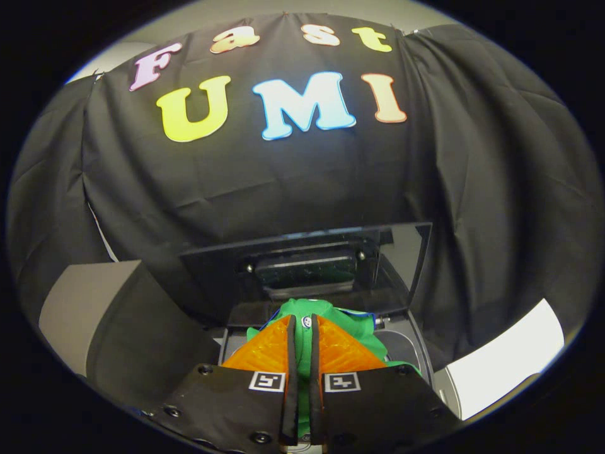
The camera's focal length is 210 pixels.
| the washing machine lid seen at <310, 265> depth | 10.2 inches |
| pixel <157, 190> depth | 27.1 inches |
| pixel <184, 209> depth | 29.4 inches |
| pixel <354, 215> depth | 33.3 inches |
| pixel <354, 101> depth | 25.7 inches |
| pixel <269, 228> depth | 32.3 inches |
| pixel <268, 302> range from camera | 11.8 inches |
